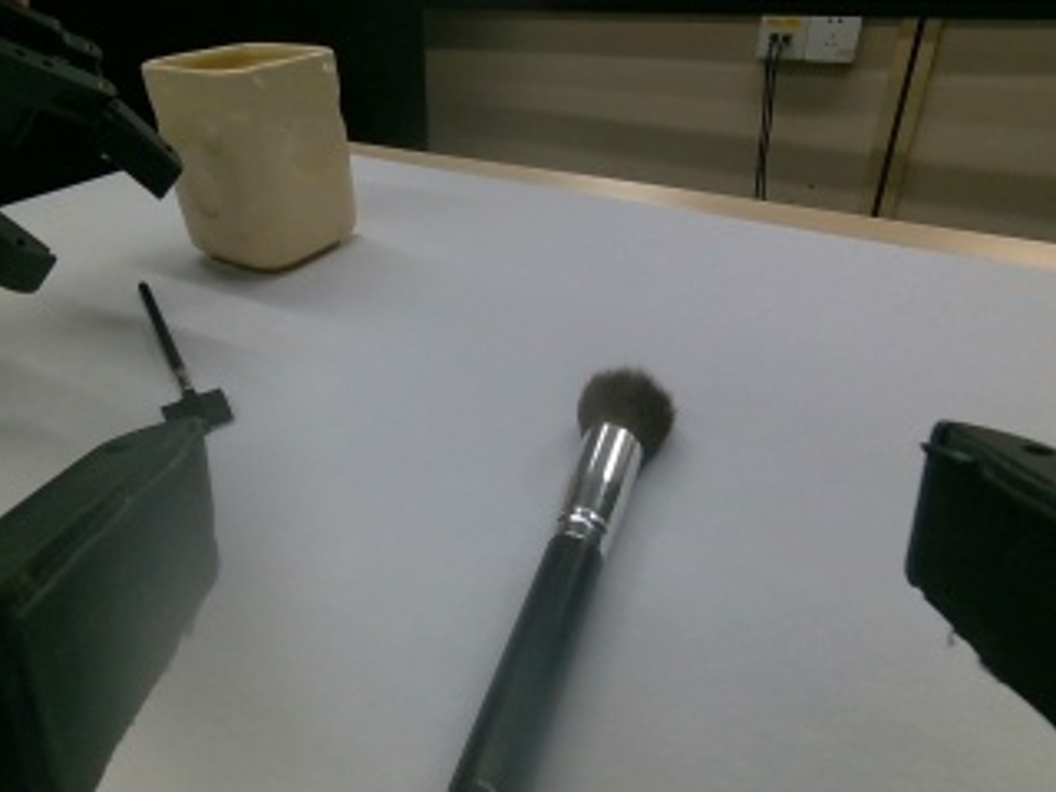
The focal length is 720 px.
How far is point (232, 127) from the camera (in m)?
0.36
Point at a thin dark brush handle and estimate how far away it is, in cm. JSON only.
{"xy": [503, 744], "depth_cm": 15.6}
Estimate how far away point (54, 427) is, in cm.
28.8
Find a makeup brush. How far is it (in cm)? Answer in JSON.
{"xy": [625, 404], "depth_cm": 24.4}
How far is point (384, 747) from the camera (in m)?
0.17
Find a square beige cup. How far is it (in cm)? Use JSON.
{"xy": [245, 97], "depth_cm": 35.3}
